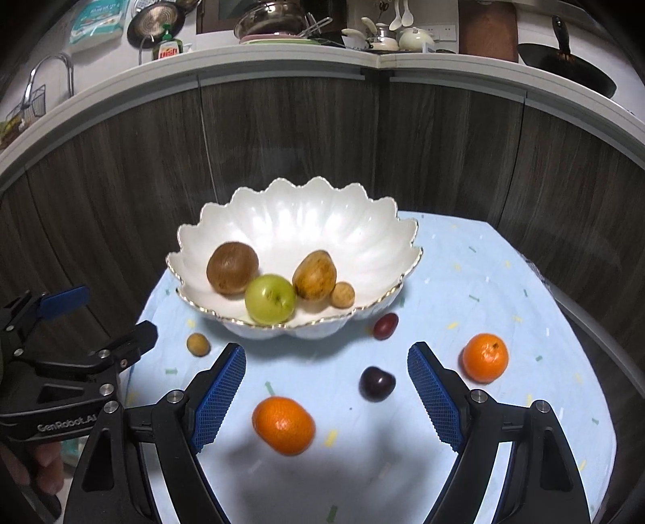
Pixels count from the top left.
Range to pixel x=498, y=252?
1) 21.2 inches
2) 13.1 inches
2)

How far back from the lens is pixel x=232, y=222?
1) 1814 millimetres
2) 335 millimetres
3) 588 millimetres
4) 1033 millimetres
2)

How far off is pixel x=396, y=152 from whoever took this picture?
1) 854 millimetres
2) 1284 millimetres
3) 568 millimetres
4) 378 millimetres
3)

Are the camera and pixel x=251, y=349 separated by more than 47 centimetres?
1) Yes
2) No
2)

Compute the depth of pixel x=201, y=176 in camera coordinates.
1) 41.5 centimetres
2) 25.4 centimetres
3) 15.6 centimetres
1)

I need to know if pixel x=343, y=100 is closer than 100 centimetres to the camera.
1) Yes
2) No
1)

